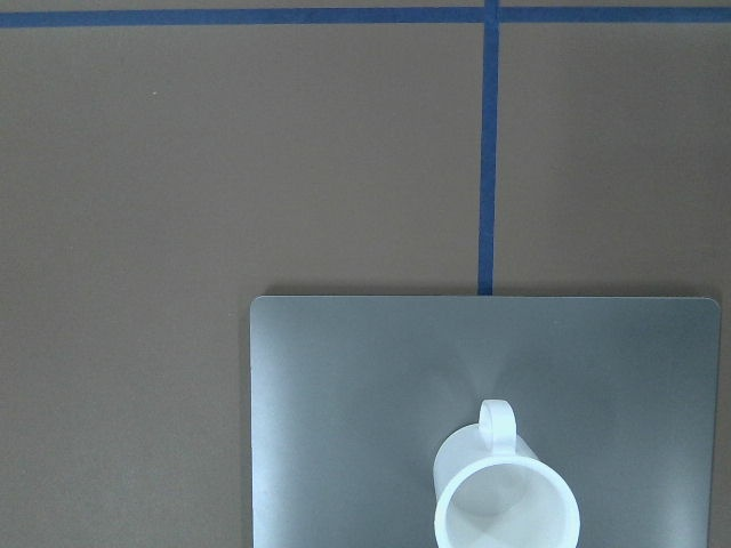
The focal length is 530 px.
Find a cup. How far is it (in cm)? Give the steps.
Pixel: (500, 499)
Edge pixels: (433, 473), (556, 473)
Apparent span = 556 - 433 = 123 px
True span ~ 7.4 cm
Depth = focal length * true span / apparent span = 530 * 7.4 / 123 = 31.9 cm
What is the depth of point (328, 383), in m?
0.355
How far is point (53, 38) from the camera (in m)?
0.355
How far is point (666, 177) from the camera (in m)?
0.346
